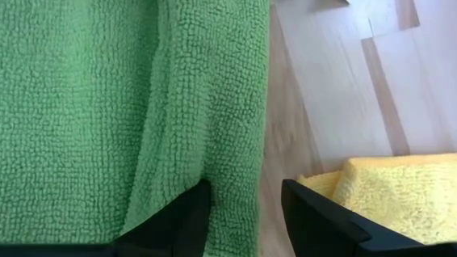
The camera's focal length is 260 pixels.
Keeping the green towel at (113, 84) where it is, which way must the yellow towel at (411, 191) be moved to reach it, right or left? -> left
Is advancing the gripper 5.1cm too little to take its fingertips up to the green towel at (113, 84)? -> no
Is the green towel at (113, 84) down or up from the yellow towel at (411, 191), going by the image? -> up
